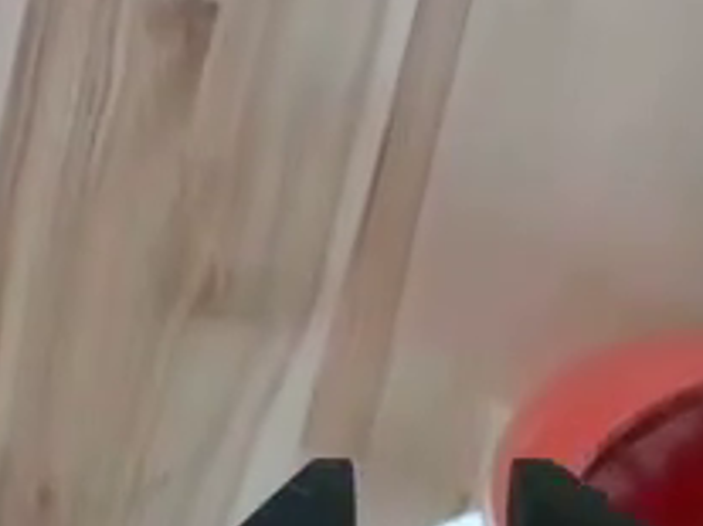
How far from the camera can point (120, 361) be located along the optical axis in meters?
0.27

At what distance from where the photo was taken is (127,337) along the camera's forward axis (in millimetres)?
264

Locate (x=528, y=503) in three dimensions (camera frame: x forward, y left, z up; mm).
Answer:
(95, -15, -21)

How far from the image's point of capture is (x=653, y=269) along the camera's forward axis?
0.26 metres

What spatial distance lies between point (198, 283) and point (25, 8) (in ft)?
0.25

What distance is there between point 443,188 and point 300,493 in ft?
0.56

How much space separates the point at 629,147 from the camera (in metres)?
0.26

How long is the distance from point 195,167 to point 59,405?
6.7 cm

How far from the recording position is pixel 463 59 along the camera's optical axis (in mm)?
256

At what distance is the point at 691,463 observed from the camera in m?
0.26

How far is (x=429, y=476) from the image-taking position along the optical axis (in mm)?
267

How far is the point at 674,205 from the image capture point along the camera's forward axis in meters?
0.26

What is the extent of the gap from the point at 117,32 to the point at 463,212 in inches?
3.57

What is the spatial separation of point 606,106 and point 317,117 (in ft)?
0.22

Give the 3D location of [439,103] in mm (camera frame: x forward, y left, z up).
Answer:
(257, -20, 37)

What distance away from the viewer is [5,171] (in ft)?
0.86

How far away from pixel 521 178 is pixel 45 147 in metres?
0.11

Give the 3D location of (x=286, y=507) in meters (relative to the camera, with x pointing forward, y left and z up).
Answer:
(0.092, 0.005, -0.021)
